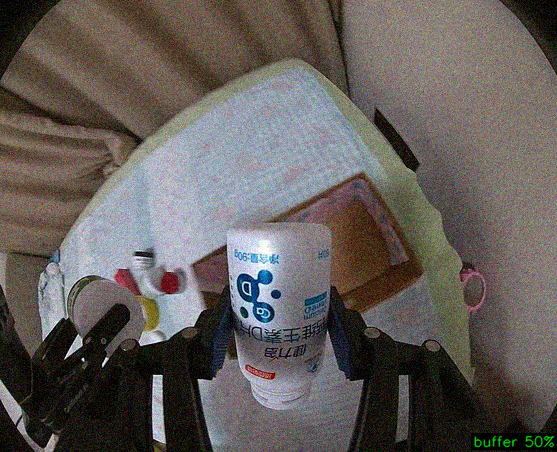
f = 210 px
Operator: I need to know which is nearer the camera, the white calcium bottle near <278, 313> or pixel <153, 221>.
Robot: The white calcium bottle near <278, 313>.
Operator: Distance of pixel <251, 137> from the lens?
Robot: Around 43.8 centimeters.
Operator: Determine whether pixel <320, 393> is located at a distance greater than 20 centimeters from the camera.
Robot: Yes.
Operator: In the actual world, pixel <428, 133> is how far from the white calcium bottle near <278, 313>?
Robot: Around 55.3 centimeters.
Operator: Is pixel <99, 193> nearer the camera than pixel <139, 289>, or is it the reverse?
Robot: Pixel <139, 289>.
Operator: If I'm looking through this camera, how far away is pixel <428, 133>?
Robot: Around 38.6 centimeters.
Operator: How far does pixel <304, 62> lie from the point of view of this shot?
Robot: Around 45.9 centimeters.
